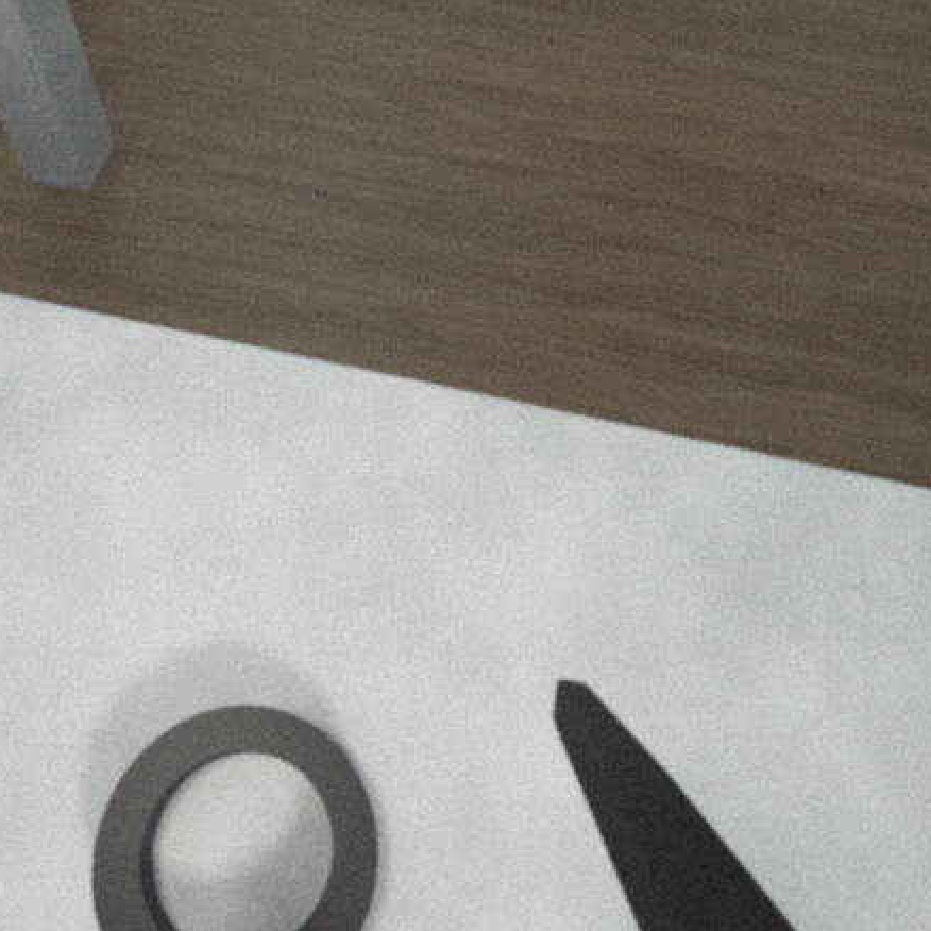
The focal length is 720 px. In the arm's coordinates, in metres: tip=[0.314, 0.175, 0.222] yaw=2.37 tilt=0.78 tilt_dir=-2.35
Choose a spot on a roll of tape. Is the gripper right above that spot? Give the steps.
Roll of tape: at (137, 825)
Where the gripper would land, going straight down: (290, 769)
Offset right in the image ≈ -0.059 m
Offset up in the image ≈ -0.021 m
Image right, in the arm's axes = (cos(yaw), sin(yaw)) = (cos(2.37), sin(2.37)) = (-0.717, 0.697)
Image up, in the arm's axes = (-sin(yaw), cos(yaw)) = (-0.697, -0.717)
Move = offset right × image right + offset up × image up = -0.059 × (-0.717, 0.697) + (-0.021) × (-0.697, -0.717) = (0.057, -0.026) m
Goal = tip + move = (0.314, 0.175) + (0.057, -0.026) = (0.371, 0.149) m
Distance to move = √(0.057² + (-0.026)²) = 0.063 m
Lined up (within 0.02 m)? 0.063 ≥ 0.02, so no
